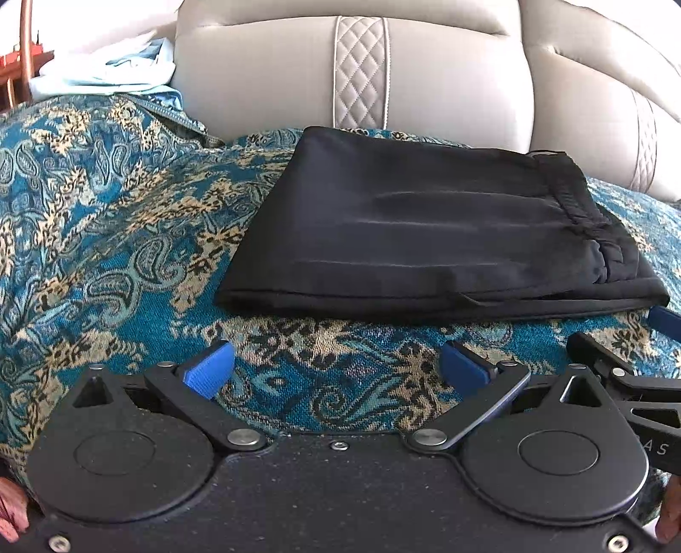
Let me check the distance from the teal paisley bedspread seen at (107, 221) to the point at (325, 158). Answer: 0.241 meters
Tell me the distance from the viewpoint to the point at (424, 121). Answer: 0.455 meters
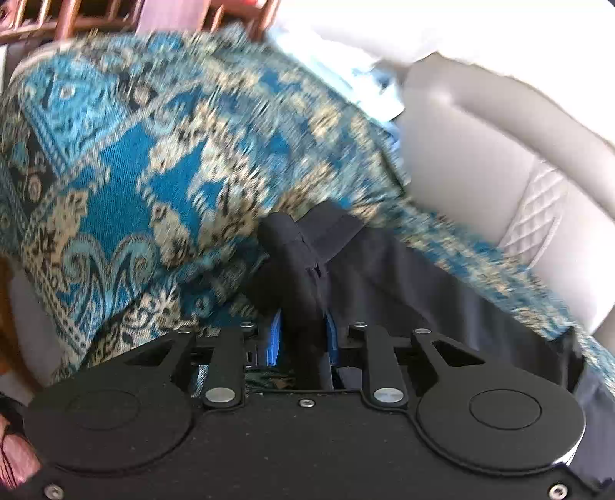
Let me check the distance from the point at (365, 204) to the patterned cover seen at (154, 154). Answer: 0.313 meters
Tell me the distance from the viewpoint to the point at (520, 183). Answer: 0.415 meters
